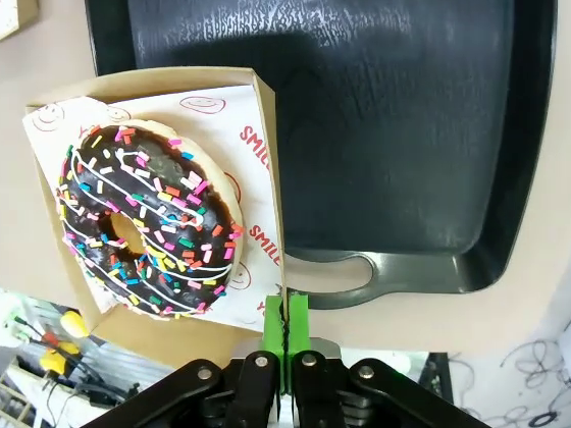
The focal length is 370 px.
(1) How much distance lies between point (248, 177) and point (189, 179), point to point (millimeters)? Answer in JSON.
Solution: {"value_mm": 24}
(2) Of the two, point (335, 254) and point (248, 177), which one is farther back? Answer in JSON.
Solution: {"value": "point (335, 254)"}
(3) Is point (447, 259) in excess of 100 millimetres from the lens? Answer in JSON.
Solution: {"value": true}
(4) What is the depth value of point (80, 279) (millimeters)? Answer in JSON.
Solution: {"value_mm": 190}
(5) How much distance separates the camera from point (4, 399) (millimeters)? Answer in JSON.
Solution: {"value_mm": 2193}
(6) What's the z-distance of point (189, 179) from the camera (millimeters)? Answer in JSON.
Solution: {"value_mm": 128}
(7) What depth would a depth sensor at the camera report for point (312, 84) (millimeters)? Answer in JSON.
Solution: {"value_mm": 219}
